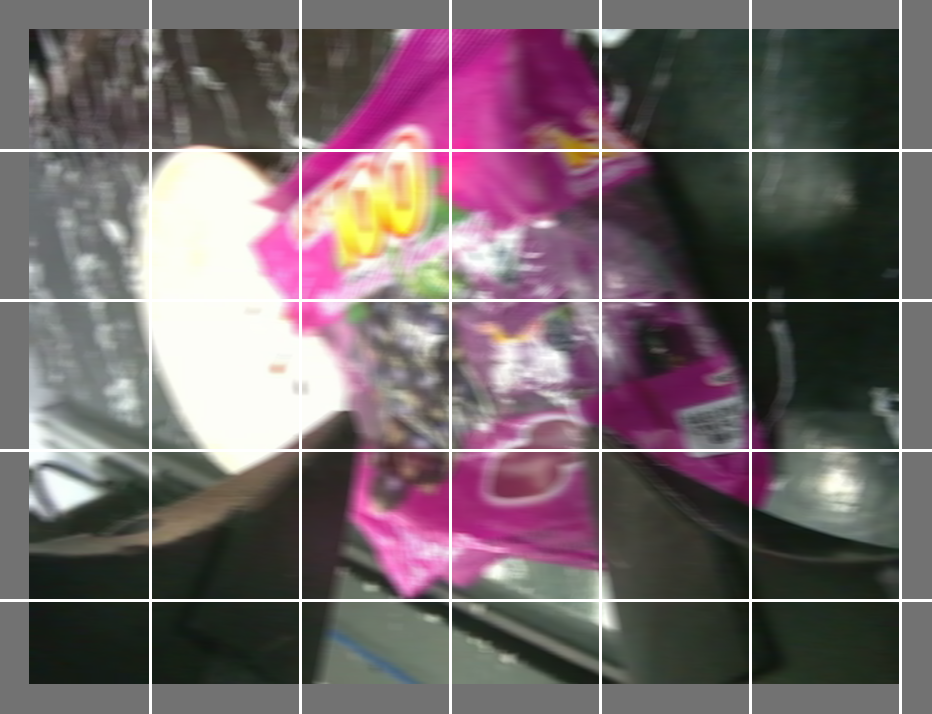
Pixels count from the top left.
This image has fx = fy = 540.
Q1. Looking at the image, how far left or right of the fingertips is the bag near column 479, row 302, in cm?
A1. right: 0.4

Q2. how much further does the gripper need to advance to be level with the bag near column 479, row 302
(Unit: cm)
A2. 2.8

